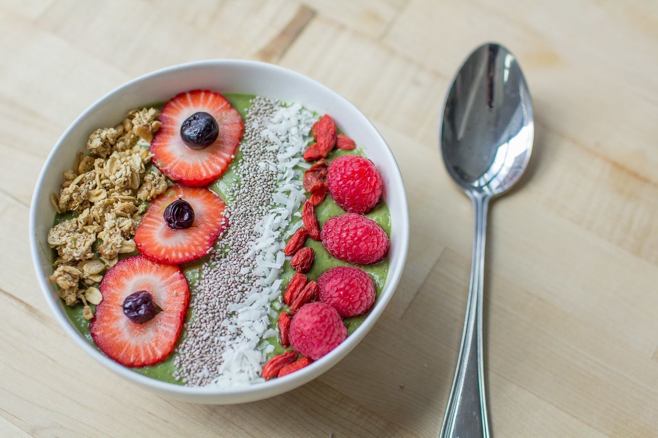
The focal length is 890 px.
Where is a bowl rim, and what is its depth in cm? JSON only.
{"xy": [218, 390], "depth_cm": 30.2}
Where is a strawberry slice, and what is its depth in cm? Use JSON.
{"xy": [135, 333], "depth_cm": 32.0}
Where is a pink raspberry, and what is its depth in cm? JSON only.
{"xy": [354, 239], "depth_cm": 32.8}
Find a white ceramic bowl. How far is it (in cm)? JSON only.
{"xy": [219, 83], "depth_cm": 36.5}
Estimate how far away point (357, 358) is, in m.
0.358
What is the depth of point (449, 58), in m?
0.426
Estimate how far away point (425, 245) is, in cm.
38.2
